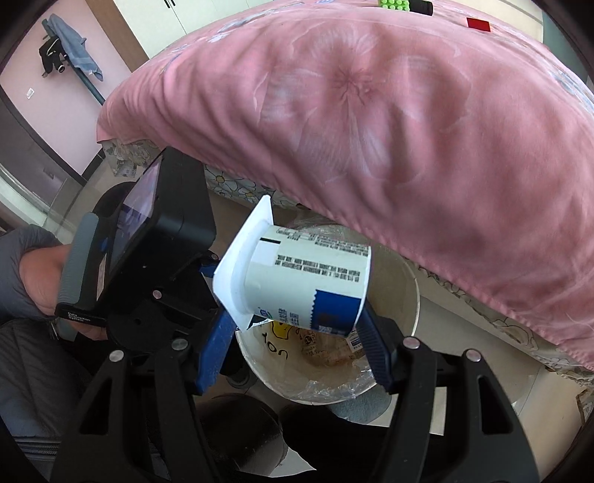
pixel [282, 368] depth (from camera) - 31.3 centimetres
measured distance pixel [230, 323] to pixel [406, 96] - 15.4 centimetres
viewer distance to pixel [171, 107] - 20.9 centimetres
3D distance between pixel [434, 289] and pixel [171, 107] - 56.2 centimetres
more distant: pixel [259, 339] or pixel [341, 123] - pixel [259, 339]
